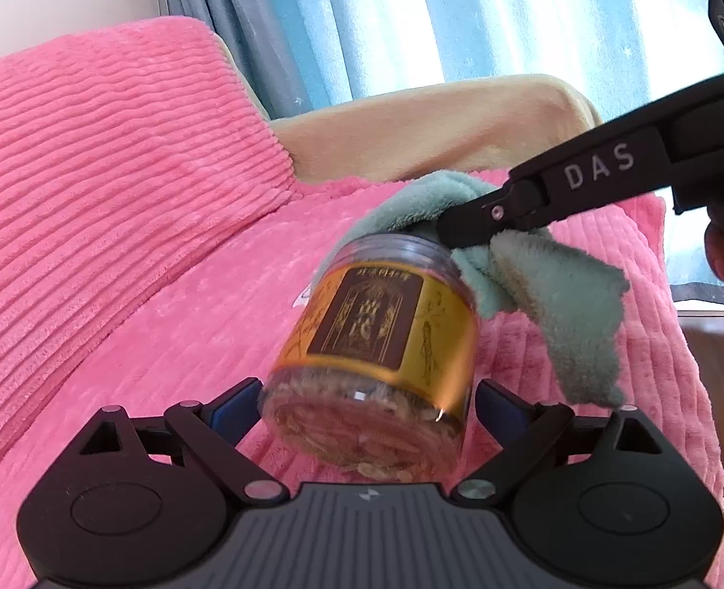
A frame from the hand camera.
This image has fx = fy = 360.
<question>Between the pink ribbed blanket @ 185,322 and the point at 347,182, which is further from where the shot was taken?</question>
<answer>the point at 347,182</answer>
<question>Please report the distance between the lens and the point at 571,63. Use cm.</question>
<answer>50.4 centimeters</answer>
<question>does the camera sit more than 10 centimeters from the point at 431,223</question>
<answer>yep</answer>
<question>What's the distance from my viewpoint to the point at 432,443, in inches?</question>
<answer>4.0 inches</answer>
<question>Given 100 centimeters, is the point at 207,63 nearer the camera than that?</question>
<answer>yep</answer>
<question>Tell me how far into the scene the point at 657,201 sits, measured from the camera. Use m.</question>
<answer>0.361 meters</answer>
